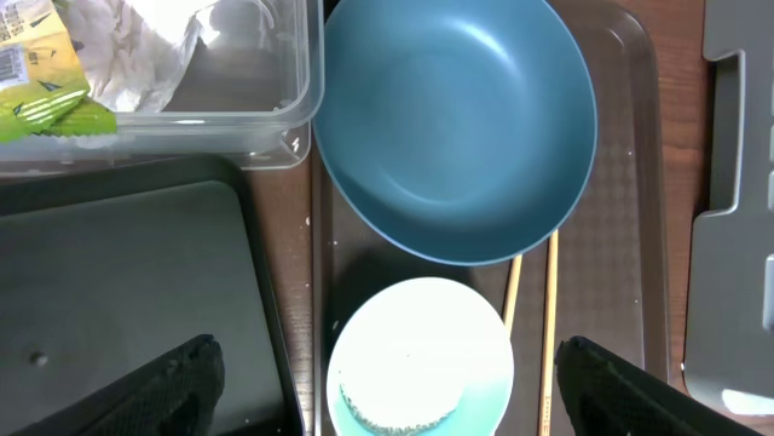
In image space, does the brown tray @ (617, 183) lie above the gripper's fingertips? Yes.
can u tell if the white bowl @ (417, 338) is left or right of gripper I'm going with right.
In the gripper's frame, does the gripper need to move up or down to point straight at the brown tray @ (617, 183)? It's down in the gripper's frame.
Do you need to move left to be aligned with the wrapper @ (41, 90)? yes
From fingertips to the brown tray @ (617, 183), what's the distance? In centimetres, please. 32.5 cm away.
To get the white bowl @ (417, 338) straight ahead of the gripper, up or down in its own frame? Move the gripper down.
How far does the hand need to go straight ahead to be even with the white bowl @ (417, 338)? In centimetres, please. Approximately 13.8 cm.
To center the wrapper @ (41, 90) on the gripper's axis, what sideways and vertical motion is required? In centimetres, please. The gripper should go 11.9 cm left and 5.3 cm up.
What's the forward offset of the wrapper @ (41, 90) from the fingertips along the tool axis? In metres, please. Around 0.069 m forward.
